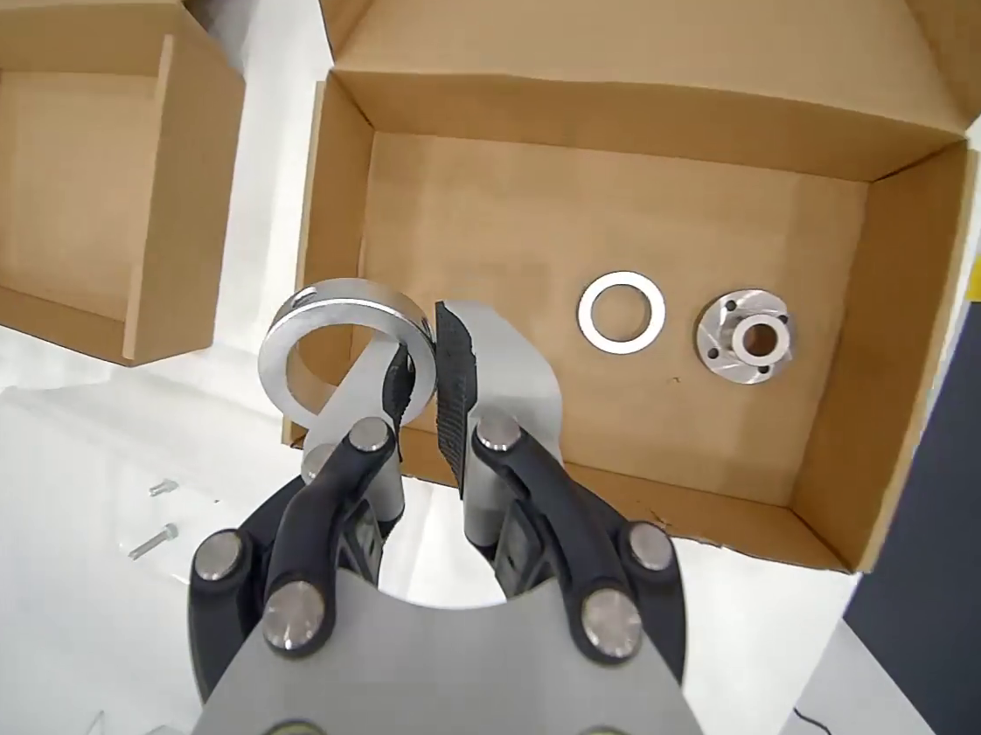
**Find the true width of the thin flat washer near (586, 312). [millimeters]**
53 mm.

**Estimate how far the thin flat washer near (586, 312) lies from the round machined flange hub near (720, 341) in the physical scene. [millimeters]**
82 mm.

